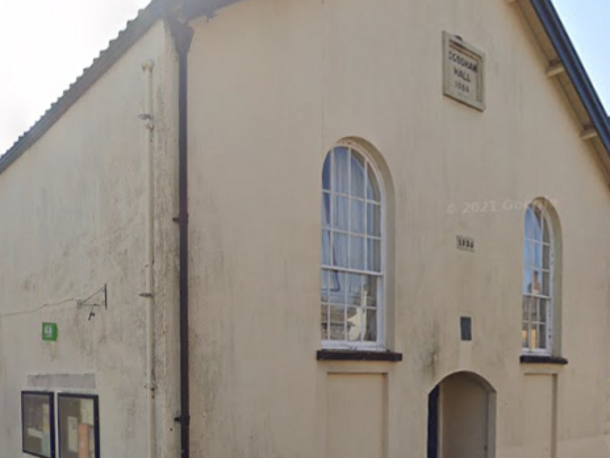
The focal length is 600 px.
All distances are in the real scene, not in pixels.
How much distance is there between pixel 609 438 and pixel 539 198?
16.8 feet

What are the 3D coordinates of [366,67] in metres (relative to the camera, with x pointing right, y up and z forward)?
(0.73, 2.12, 8.39)

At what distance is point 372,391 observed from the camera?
804cm

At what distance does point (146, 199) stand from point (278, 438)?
119 inches

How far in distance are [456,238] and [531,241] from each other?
3.05 m

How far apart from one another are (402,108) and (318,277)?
3.00 metres

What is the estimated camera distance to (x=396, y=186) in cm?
873

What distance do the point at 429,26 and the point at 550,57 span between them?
3.72 metres

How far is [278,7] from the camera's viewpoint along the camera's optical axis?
23.6 feet

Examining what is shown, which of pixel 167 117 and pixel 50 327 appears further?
pixel 50 327

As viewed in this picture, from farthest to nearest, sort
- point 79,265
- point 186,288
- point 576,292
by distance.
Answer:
point 576,292, point 79,265, point 186,288

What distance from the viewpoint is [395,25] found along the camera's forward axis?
8.91 meters

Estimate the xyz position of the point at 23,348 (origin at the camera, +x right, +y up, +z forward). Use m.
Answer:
(-4.48, -1.91, 8.84)

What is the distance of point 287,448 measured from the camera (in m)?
6.78

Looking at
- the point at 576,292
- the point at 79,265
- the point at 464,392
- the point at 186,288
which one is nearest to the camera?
the point at 186,288

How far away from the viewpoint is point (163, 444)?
574 centimetres

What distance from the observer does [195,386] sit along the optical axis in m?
5.98

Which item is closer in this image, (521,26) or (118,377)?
(118,377)

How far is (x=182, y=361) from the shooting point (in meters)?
5.86

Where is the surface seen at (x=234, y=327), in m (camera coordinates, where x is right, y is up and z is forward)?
(-0.77, -1.05, 6.41)

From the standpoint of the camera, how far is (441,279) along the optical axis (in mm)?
9319

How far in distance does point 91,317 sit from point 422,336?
4.57 metres
